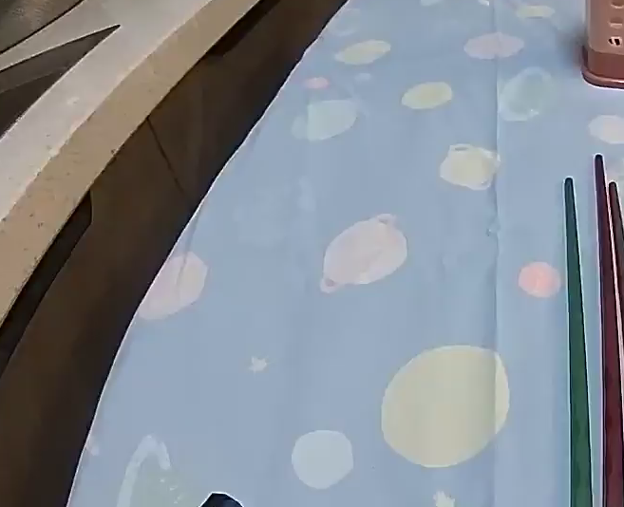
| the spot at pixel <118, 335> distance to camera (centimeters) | 43 |
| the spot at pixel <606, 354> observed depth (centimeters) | 20 |
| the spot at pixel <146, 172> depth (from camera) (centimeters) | 47 |
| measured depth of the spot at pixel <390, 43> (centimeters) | 46 |
